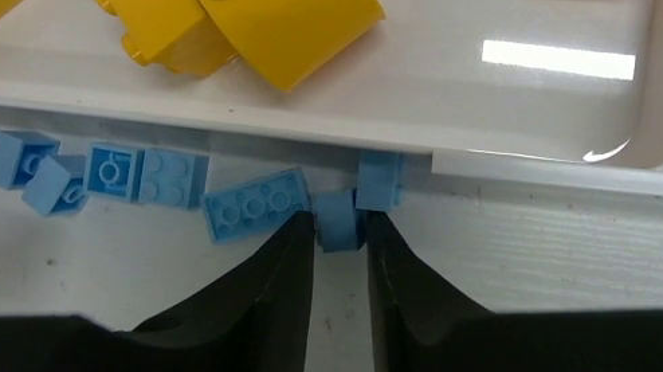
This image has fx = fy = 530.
Prompt: Move the small blue lego at [172, 175], not the camera: which way, horizontally, gets it centred in the image?
(a) right
(b) left
Response: (a) right

Prompt: Given a 4 centimeters finger opening, is the small blue lego at [172, 175] narrow enough?
(a) Yes
(b) No
Response: (a) Yes

Prompt: Is the small blue brick at [258, 206] narrow enough for the jaws at an opening of 3 centimeters?
(a) Yes
(b) No
Response: (a) Yes

Prompt: How do I get the small blue brick at [258, 206] to the location of the small blue lego at [172, 175]? Answer in camera directions: left/right, up/down, forward/back.
(a) left: 2.4 centimeters / up: 0.9 centimeters / back: 0.3 centimeters
(b) right: 2.4 centimeters / up: 0.9 centimeters / back: 0.3 centimeters
Response: (a) left: 2.4 centimeters / up: 0.9 centimeters / back: 0.3 centimeters

